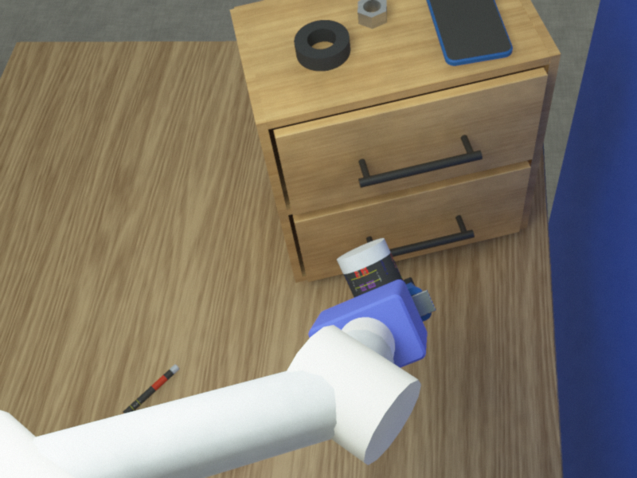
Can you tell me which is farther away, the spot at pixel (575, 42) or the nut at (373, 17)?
The farther one is the spot at pixel (575, 42).
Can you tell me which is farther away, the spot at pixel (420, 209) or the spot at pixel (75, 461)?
The farther one is the spot at pixel (420, 209).
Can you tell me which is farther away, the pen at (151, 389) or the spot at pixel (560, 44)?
The farther one is the spot at pixel (560, 44).
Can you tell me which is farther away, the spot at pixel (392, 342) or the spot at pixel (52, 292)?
The farther one is the spot at pixel (52, 292).
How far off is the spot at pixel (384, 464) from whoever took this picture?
Depth: 95.4 centimetres.
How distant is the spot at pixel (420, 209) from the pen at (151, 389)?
~41.4 centimetres
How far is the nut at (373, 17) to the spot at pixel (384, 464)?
Around 51.9 centimetres, point to point.
